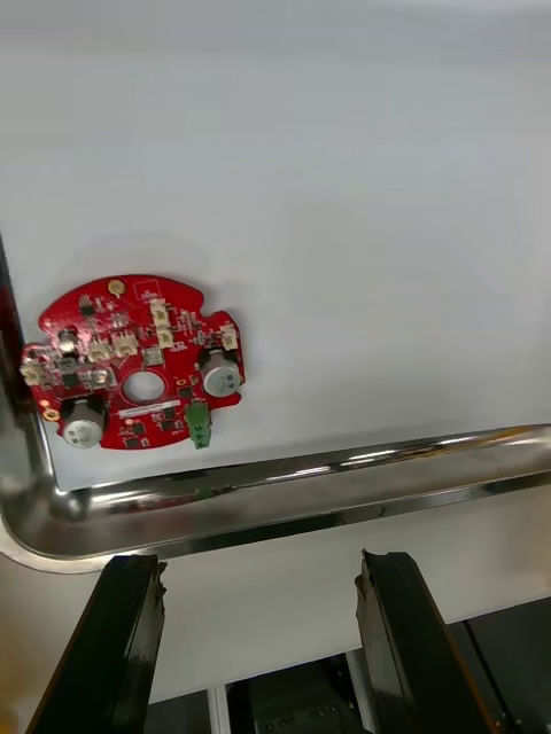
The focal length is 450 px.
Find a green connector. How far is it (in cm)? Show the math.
Location: (198, 419)
Endpoints: (196, 401), (200, 447)
Size in the image = sqrt((200 - 196)^2 + (447 - 401)^2) = 46 px
True size: about 2.2 cm
Depth = focal length * true size / size in the image = 450 * 2.2 / 46 = 21.5 cm
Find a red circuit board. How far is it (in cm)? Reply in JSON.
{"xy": [115, 329], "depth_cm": 18.3}
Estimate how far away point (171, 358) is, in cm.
19.6
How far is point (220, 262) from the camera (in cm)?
19.6
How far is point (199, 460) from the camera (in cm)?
23.3
